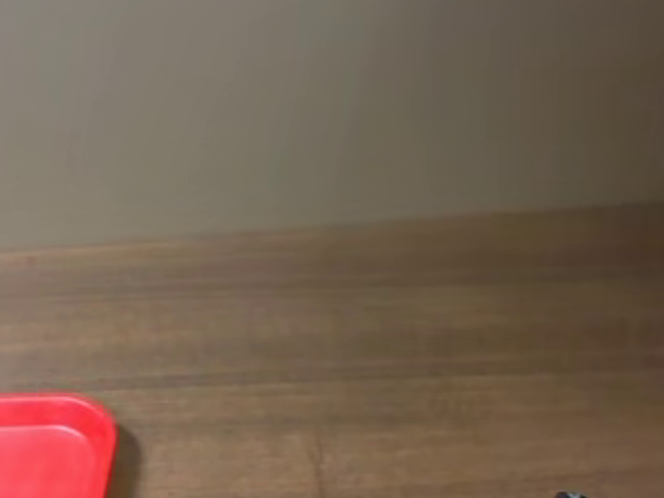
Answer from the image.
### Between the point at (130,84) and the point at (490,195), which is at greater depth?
the point at (490,195)

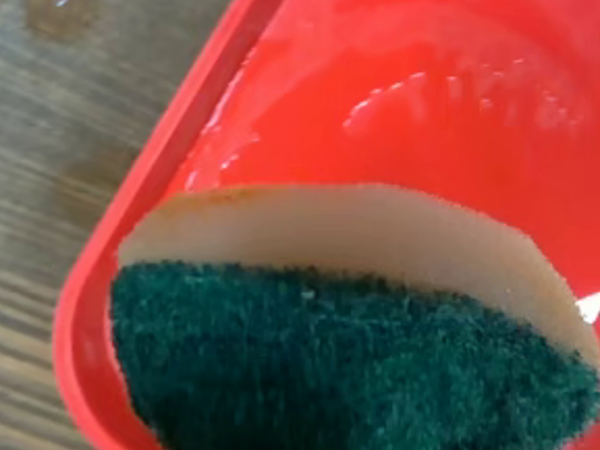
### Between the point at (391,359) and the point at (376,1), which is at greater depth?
the point at (376,1)

